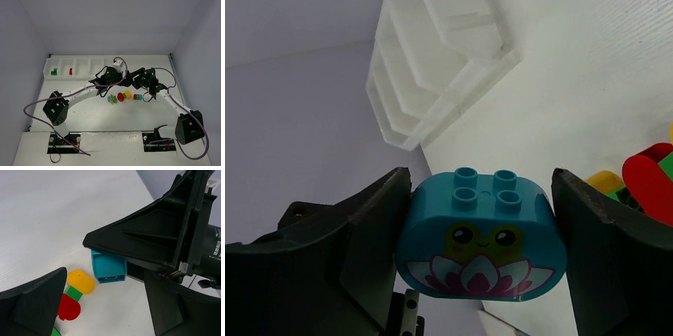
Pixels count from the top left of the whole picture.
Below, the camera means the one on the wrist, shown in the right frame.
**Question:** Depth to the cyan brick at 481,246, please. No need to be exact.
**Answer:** 11 centimetres or so.

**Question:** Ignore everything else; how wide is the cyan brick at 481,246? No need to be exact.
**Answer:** That'd be about 5 centimetres.

